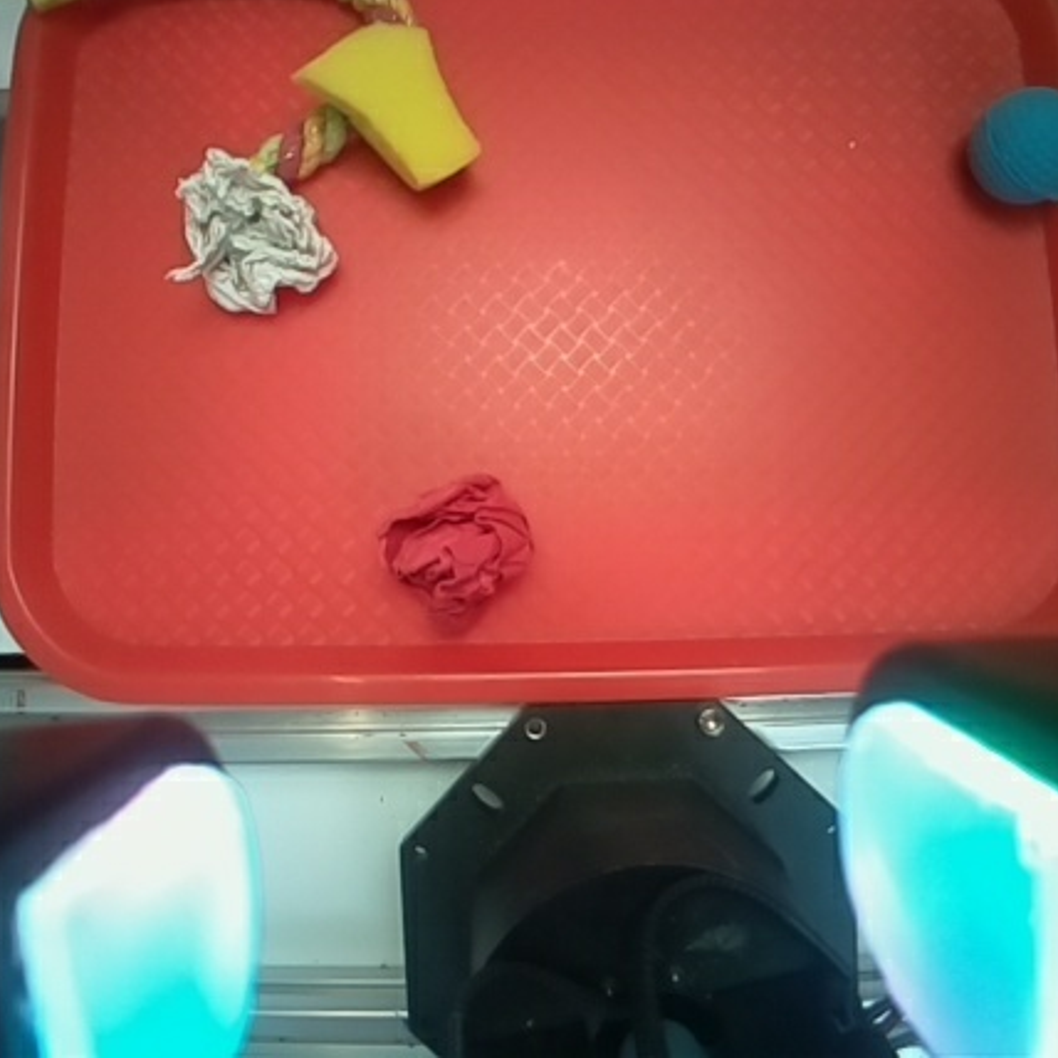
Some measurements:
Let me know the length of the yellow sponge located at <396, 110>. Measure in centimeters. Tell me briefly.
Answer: around 5.7 centimeters
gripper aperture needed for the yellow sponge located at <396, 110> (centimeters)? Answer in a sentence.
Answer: It's about 3.6 centimeters across.
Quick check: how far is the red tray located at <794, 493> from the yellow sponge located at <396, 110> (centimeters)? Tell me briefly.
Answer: Estimated: 19.2 centimeters.
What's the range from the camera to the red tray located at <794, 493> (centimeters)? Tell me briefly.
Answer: Approximately 29.4 centimeters.
